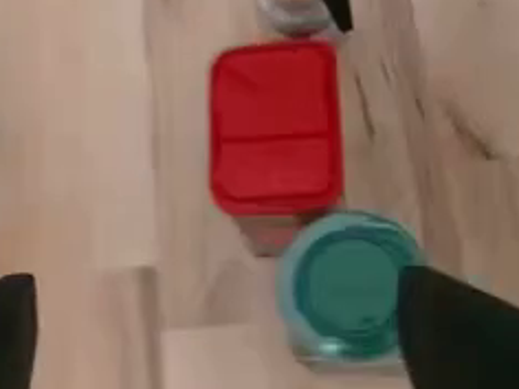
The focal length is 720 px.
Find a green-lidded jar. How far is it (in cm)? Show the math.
Position in the image: (350, 253)
Endpoints: (326, 365), (363, 214)
Apparent span = √((363 - 326)² + (365 - 214)²) = 155 px
True span ≈ 4.6 cm
Depth = focal length × true span / apparent span = 720 × 4.6 / 155 = 21.4 cm
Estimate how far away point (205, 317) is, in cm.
32.5
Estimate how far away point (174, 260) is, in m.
0.337
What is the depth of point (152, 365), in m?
0.325
